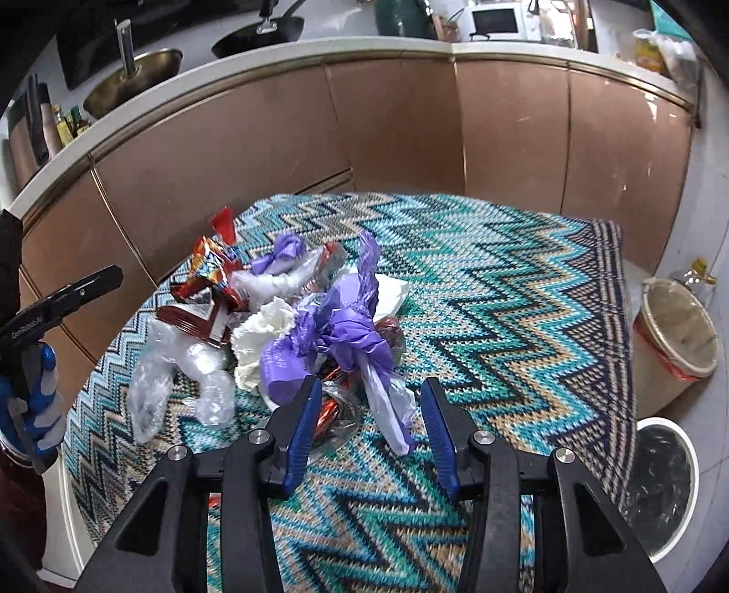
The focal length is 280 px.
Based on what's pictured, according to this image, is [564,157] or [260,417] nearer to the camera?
[260,417]

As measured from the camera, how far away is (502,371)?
0.17 m

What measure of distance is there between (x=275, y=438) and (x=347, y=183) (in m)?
0.74

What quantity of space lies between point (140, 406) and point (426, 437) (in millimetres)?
241

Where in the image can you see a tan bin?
(679, 328)

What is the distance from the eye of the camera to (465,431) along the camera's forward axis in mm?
78

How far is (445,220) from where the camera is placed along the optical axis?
0.31 meters

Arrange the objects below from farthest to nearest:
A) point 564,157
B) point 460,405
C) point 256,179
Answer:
point 564,157, point 256,179, point 460,405

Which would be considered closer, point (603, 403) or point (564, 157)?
point (603, 403)

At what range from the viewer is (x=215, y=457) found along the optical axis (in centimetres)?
6.7

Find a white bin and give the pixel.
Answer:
[661, 484]

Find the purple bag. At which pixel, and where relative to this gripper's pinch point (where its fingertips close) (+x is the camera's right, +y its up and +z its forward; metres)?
(346, 328), offset (-0.015, 0.027, 0.024)

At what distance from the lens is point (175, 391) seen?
210 millimetres

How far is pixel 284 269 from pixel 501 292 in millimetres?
207

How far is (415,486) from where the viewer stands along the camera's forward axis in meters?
0.13

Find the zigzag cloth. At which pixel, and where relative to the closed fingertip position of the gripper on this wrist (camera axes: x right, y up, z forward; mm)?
[501,296], offset (109, 49, 90)

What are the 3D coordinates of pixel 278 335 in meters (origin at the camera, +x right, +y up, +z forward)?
(-0.058, -0.015, 0.169)

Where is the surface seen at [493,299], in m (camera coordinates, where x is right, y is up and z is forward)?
(0.101, 0.010, 0.219)

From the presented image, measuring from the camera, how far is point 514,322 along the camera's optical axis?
19.8 cm

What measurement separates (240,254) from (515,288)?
0.34 meters

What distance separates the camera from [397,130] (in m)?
0.73
